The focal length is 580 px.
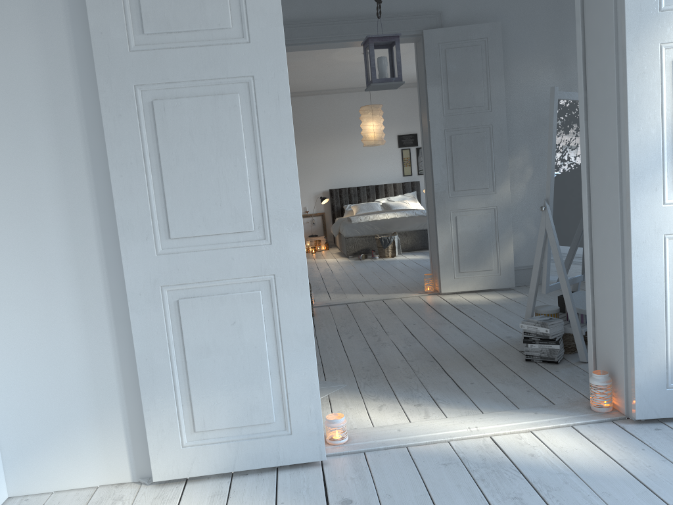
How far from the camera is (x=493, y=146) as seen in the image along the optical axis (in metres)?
5.15

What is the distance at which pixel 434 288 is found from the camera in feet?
18.4

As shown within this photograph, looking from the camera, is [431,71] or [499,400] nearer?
[499,400]

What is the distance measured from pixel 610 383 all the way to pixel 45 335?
2.29 meters

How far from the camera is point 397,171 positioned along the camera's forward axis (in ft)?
35.6

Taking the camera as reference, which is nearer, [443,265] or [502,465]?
[502,465]

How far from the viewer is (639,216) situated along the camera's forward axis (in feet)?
7.43

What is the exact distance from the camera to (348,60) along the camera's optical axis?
8.24 metres

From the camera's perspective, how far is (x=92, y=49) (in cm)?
209

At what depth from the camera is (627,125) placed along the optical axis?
7.30ft

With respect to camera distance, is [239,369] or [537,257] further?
[537,257]

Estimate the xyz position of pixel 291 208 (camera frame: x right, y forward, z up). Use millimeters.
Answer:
(-166, 2142, 200)

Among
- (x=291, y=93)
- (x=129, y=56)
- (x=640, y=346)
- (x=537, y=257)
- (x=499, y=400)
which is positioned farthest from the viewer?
(x=291, y=93)

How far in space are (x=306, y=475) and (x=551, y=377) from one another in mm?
1478

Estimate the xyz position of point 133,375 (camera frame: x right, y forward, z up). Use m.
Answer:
(-0.78, 2.24, -0.43)

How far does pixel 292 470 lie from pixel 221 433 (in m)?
0.31

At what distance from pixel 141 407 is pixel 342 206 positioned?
8619mm

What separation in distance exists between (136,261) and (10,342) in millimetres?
586

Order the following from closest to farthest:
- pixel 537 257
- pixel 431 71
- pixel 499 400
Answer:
pixel 499 400, pixel 537 257, pixel 431 71

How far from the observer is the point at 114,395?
2244mm

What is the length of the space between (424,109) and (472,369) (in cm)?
285

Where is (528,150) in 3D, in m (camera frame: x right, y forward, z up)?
(1.76, 5.34, 1.03)

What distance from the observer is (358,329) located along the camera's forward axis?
4.39 m
